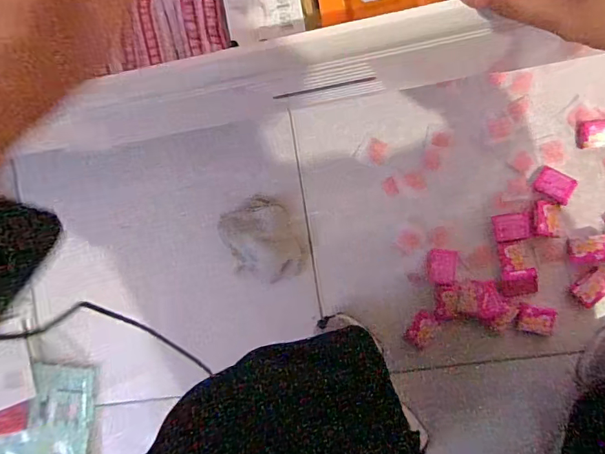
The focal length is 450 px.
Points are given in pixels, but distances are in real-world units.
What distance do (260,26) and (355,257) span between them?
42.7cm

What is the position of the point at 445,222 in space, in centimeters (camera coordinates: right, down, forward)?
(21.8, -0.6, 66.1)

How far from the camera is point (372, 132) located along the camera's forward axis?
0.687m

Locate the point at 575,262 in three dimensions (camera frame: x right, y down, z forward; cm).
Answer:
(39.8, 5.4, 60.2)

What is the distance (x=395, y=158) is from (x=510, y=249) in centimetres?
22.2

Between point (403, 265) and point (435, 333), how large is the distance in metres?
0.116

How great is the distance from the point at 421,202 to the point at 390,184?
0.055 m

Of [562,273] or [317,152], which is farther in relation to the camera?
[317,152]

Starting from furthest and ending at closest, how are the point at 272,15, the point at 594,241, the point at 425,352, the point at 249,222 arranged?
the point at 249,222
the point at 425,352
the point at 594,241
the point at 272,15

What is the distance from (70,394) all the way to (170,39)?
71.1 centimetres

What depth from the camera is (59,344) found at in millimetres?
887

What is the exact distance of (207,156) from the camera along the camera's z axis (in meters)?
0.762

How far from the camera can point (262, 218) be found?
2.509 ft

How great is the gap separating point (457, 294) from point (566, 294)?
159mm

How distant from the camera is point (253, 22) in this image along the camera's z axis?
0.378 metres

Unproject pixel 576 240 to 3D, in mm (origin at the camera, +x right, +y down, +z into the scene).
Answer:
(396, 22, 597)

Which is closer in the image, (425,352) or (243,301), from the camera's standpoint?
(425,352)

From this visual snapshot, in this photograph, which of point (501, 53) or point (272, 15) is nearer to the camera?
point (272, 15)

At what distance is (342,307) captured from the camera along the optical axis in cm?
73.6

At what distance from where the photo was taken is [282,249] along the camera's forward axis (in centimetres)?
76.0

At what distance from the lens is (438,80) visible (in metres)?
0.663

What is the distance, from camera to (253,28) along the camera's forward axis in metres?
0.377

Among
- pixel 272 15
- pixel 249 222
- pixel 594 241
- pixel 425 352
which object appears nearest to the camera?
pixel 272 15
